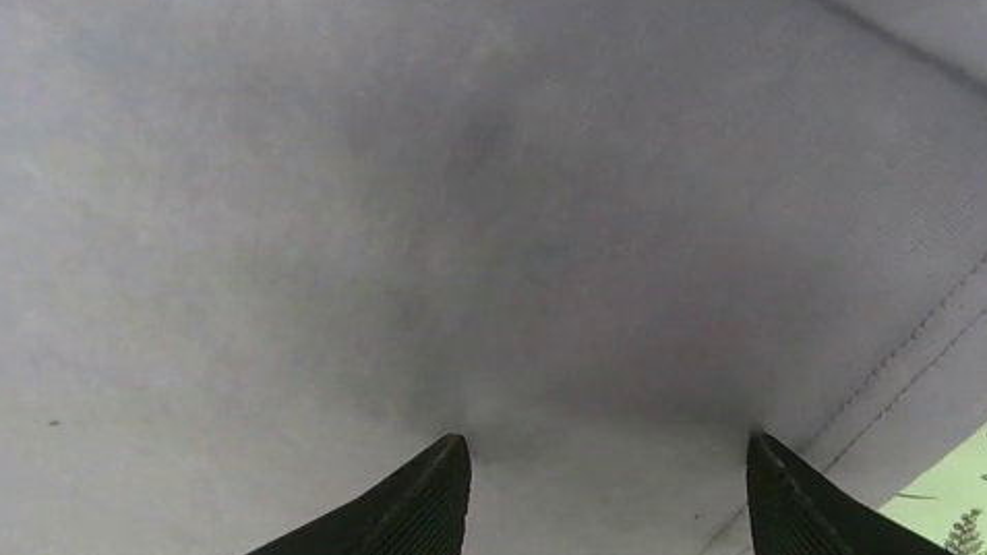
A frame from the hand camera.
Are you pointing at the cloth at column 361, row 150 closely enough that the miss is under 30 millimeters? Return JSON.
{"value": false}

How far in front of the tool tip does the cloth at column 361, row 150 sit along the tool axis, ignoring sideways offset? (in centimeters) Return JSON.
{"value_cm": 1.7}

